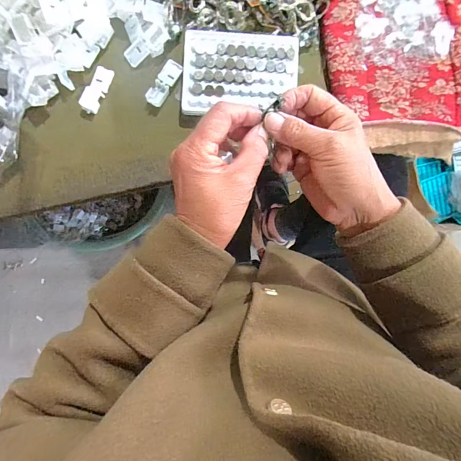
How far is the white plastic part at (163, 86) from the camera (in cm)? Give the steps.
Edges: (177, 63), (150, 105)
True size ≈ 5.7 cm
Apparent size = √((177 - 150)² + (105 - 63)²) = 50 px
Focal length ≈ 310 px
Depth = focal length · true size / apparent size = 310 · 5.7 / 50 = 35.3 cm
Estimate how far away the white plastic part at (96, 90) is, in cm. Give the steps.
Edges: (107, 68), (85, 112)
True size ≈ 5.6 cm
Apparent size = √((107 - 85)² + (112 - 68)²) = 49 px
Depth = focal length · true size / apparent size = 310 · 5.6 / 49 = 35.4 cm
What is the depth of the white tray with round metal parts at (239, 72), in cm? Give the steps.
Edges: (183, 72), (298, 72)
True size ≈ 13.1 cm
Apparent size = 298 - 183 = 115 px
Depth = focal length · true size / apparent size = 310 · 13.1 / 115 = 35.3 cm
